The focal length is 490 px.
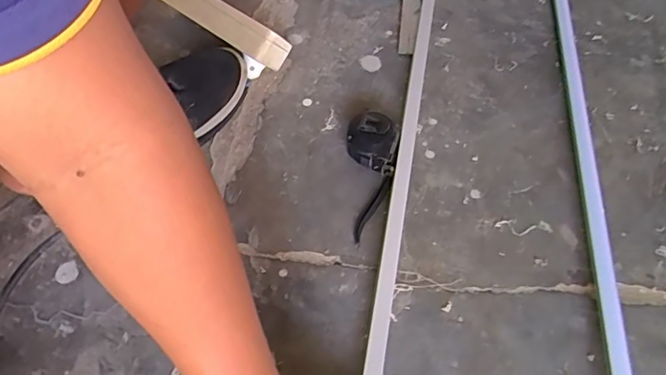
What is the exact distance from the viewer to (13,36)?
170mm

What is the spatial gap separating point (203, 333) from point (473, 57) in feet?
1.792

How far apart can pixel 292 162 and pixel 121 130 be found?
14.72 inches

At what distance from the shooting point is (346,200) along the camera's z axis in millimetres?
547

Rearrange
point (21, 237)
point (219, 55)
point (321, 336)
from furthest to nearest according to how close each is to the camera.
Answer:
point (219, 55), point (21, 237), point (321, 336)

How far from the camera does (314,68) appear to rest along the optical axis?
26.27 inches

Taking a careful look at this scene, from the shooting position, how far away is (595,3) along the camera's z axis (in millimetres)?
719

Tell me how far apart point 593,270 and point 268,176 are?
359mm

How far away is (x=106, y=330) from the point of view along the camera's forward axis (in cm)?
47.3

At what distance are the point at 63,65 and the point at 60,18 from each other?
17mm

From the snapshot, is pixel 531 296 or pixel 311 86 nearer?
pixel 531 296

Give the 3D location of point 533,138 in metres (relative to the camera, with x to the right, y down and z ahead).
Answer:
(0.243, -0.059, 0.598)

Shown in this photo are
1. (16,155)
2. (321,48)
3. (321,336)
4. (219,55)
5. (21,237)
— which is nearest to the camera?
(16,155)

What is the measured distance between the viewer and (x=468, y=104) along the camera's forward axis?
0.629m

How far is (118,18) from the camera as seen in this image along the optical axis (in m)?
0.214

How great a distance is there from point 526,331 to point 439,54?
0.386 meters

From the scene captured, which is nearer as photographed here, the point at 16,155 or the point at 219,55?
the point at 16,155

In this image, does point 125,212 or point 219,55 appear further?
point 219,55

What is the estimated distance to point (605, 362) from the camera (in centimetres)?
45.9

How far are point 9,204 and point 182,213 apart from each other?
1.413ft

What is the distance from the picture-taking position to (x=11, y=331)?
1.556 ft

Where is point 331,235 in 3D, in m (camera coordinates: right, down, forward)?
(-0.002, 0.051, 0.525)

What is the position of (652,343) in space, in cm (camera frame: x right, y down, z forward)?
(30.1, 14.7, 46.6)
